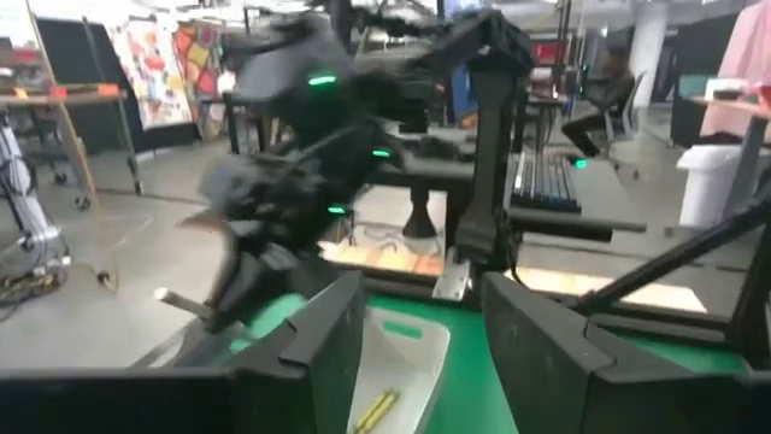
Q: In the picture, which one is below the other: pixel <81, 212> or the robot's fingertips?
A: the robot's fingertips
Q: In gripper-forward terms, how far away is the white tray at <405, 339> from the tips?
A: 32.7 cm
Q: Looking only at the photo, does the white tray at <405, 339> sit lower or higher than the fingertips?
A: lower
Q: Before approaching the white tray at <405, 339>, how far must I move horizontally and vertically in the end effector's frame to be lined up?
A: 1.0 cm to the right and 26.2 cm down
